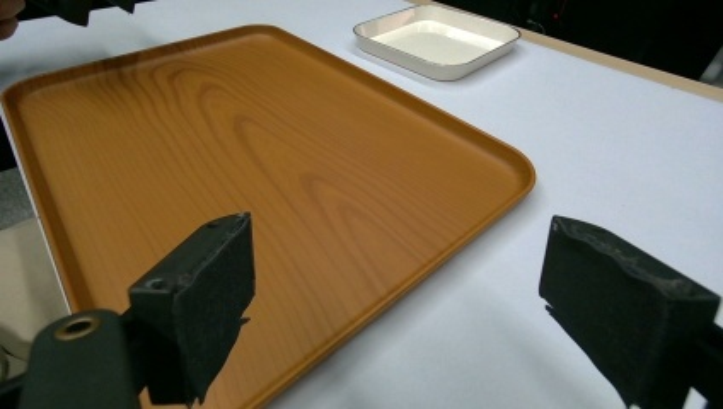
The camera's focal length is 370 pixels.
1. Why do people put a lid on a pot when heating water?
A lid keeps the heat in, so the water boils sooner.
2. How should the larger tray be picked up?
Grip its raised rim and keep it level.
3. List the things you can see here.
There is a wood-grain tray, a small white tray, a white tabletop and black gripper jaws.
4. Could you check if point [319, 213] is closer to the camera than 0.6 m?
Yep.
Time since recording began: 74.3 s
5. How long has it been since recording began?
It has been 74.3 seconds since recording began.
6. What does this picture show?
A brown wood-grain tray and a small white tray with a dark rim sit on a white table, seen from between the black jaws of a gripper.
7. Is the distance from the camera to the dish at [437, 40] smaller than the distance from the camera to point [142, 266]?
Nope.
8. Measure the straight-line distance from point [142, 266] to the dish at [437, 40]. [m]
0.387
